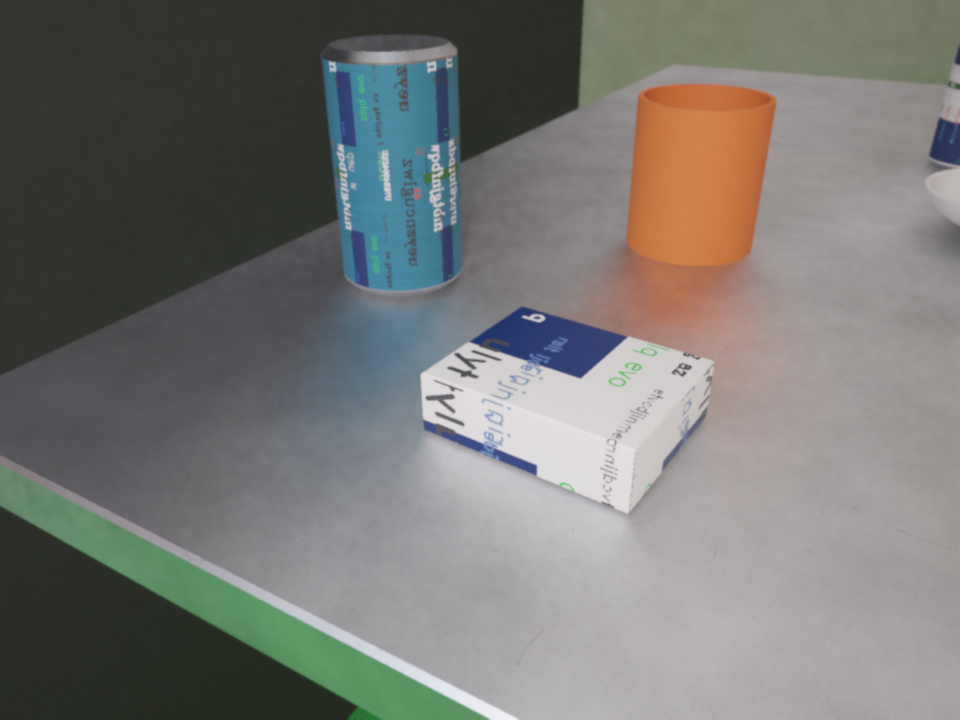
Question: Which is more close to camera, the box at pixel <569, 403> or the mug at pixel <698, 172>? Tell me briefly.
Answer: The closer one is the box.

Question: Could you check if the surface at <705, 433> is closer to the camera than 70 centimetres? Return a boolean.
Answer: true

Question: Depth estimate for the surface at <307, 705>, please. Tell me briefly.
Answer: I'd estimate 90 centimetres.

Question: distance camera the can at pixel <396, 160>
Tell me briefly.
Answer: 38 centimetres from the camera.

Question: How long would a straight line from the box at pixel <569, 403> to the can at pixel <396, 160> be? Tell me briefly.
Answer: About 17 centimetres.

Question: how much behind the surface at <516, 305> is the surface at <366, 33>
Tell me briefly.
Answer: It's 30 centimetres farther away.

